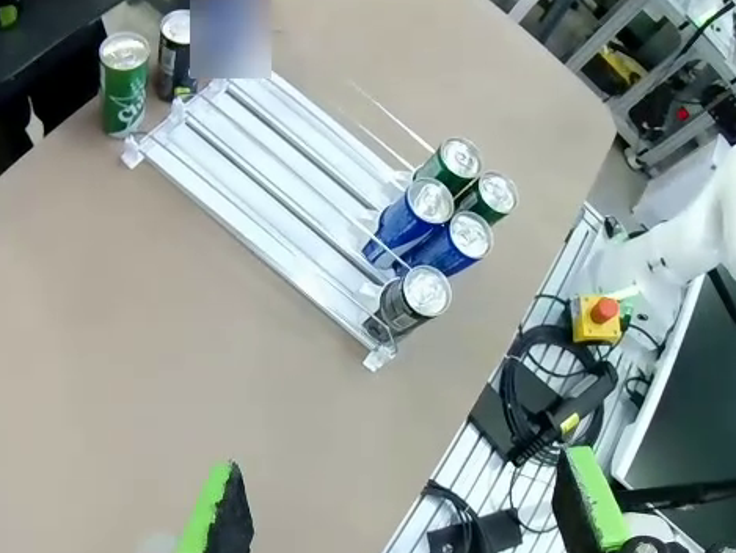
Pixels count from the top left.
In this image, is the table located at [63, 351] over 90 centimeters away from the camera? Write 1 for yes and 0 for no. 0
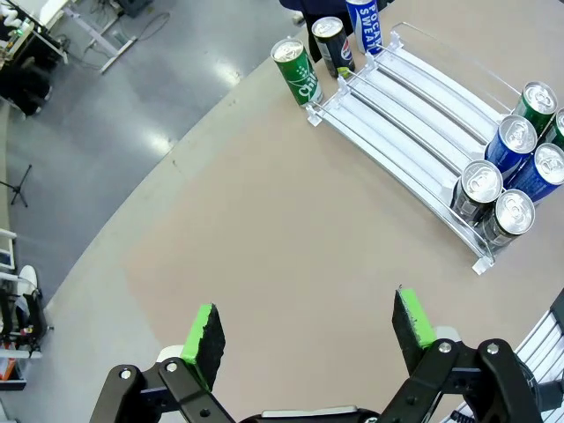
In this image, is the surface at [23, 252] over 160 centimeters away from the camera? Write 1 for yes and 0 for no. 1
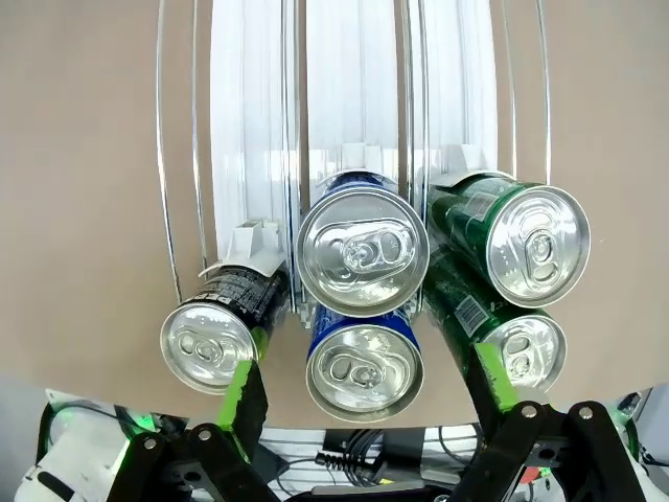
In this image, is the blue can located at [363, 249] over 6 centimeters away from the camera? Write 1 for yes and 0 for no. 1
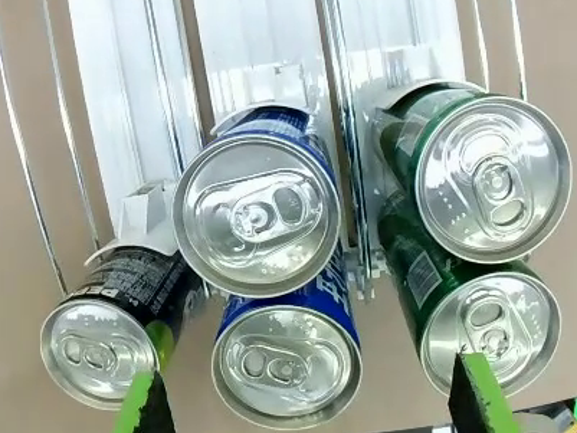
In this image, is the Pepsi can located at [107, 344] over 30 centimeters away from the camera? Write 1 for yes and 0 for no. 0
